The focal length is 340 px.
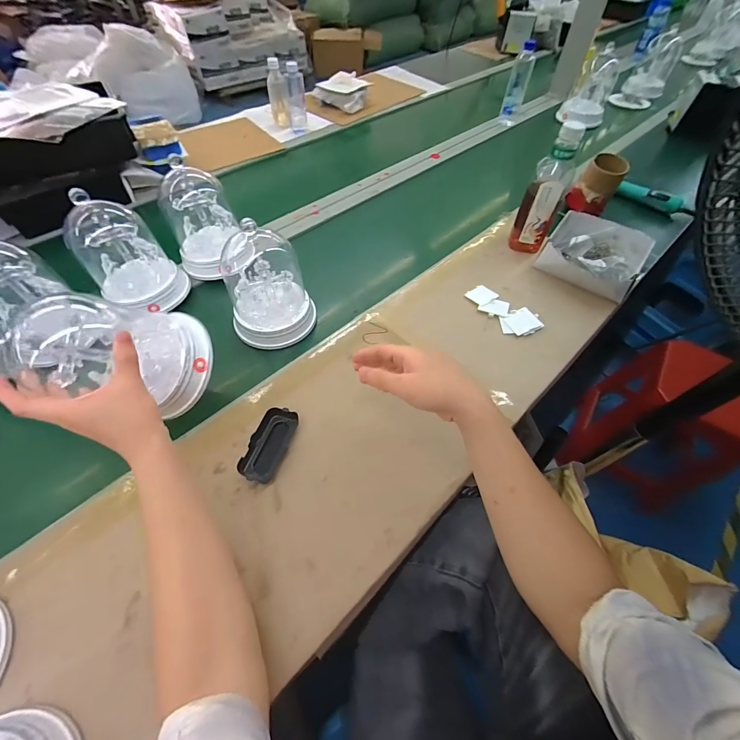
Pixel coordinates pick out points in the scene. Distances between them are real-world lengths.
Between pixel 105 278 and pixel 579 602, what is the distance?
2.809ft

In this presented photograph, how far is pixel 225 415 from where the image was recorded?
54.8cm

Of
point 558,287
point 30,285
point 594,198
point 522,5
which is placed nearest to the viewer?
point 30,285

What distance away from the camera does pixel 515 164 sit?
161.5cm

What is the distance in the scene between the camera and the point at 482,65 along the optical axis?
1854 millimetres

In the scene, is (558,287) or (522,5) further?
(522,5)

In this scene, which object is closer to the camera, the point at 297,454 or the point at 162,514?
the point at 162,514

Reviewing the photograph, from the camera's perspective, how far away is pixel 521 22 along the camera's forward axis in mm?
1654

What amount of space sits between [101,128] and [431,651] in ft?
4.50

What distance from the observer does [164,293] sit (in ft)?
2.15

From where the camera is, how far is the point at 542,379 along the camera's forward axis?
596mm

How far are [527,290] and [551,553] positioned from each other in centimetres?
54.1

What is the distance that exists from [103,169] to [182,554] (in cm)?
110.3

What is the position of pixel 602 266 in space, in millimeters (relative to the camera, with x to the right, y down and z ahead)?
(495, -220, 726)

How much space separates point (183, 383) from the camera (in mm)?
453

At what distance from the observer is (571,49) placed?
129.3cm

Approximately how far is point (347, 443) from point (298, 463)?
0.08m

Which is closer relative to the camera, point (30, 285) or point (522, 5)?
point (30, 285)

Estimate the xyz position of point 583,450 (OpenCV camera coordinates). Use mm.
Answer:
(738, 277, 1176)

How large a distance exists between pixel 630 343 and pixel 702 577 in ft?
3.36

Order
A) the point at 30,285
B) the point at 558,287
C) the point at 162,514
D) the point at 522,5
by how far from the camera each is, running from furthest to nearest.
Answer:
the point at 522,5, the point at 558,287, the point at 30,285, the point at 162,514

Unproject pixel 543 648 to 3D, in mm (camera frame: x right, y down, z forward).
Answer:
(197, 315, 387)

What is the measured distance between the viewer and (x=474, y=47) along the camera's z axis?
6.084 ft
